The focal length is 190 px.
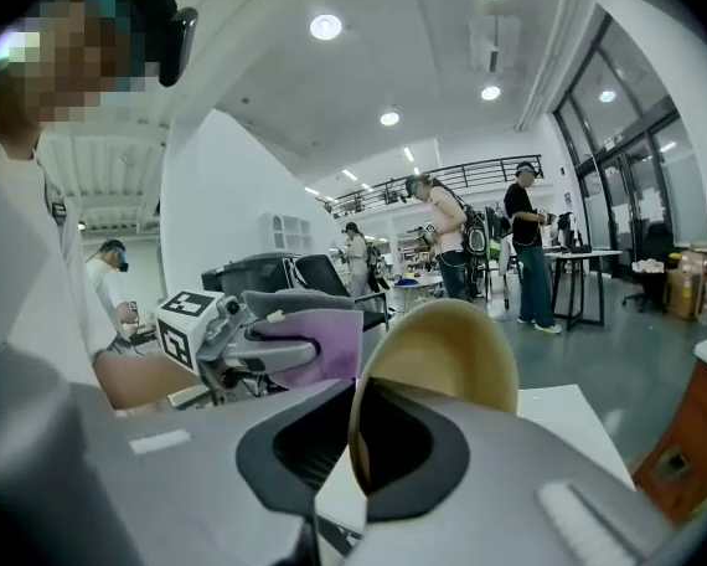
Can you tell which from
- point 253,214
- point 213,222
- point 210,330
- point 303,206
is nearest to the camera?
point 210,330

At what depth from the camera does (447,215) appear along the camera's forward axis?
3.846 feet

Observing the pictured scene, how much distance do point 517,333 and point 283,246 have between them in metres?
3.348

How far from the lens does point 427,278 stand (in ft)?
4.958

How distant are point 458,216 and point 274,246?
97.92 inches

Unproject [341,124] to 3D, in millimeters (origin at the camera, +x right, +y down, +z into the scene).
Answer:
(-404, -5006, 4927)

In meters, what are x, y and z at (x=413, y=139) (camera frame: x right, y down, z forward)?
(2.006, -4.885, 5.310)

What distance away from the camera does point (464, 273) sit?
46.59 inches

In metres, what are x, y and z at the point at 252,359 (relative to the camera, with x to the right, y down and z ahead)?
(-0.107, 0.080, 0.176)

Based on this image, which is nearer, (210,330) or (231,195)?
(210,330)

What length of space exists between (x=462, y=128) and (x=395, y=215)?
3739 mm

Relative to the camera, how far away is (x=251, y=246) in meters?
2.556

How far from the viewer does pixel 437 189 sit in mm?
1207

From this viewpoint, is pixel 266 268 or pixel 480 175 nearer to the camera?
pixel 266 268

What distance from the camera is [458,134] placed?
4665 mm

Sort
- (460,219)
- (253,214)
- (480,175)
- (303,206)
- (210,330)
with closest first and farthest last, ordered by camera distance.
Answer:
(210,330), (460,219), (253,214), (303,206), (480,175)

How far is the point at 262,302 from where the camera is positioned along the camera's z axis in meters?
0.195

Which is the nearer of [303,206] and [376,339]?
[376,339]

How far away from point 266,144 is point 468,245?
6.812m

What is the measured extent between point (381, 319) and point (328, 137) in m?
6.678

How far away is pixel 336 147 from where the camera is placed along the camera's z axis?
5.948m

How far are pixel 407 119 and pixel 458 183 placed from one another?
2552mm

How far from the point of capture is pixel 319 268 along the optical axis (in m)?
1.237
